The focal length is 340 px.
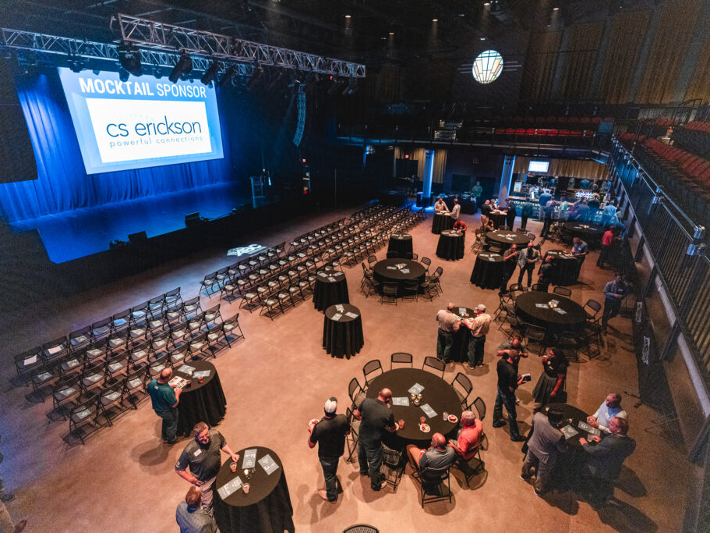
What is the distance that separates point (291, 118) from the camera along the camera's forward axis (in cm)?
2168

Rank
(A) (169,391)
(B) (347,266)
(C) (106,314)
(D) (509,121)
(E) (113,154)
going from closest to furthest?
(A) (169,391) → (C) (106,314) → (B) (347,266) → (E) (113,154) → (D) (509,121)

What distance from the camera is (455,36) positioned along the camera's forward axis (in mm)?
17899

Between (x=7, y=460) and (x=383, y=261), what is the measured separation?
8476mm

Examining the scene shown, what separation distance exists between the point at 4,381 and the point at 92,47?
11281mm

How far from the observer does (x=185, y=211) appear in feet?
53.3

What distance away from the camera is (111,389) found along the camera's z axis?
19.2ft

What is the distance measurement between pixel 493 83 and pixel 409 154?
6301mm

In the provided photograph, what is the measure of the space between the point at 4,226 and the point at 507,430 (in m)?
12.6

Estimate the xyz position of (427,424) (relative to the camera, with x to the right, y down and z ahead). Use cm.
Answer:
(98, 213, 453)

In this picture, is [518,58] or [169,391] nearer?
[169,391]

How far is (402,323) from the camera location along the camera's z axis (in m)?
8.45

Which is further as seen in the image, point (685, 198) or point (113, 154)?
point (113, 154)

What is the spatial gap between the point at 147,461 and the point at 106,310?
5.62 metres

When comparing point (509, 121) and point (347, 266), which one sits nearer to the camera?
point (347, 266)

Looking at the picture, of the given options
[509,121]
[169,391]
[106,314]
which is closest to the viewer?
[169,391]

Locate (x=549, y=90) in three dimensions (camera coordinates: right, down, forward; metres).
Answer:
(10.99, -9.90, 18.97)

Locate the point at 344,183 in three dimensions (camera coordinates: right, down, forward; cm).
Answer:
(-71, -538, 2194)

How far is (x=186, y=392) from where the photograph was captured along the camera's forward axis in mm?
5205

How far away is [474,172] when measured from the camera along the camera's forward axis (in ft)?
68.7

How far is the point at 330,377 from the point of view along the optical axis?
6612 mm

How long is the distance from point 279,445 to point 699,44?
22.5 meters

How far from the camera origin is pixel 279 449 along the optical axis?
5150 mm
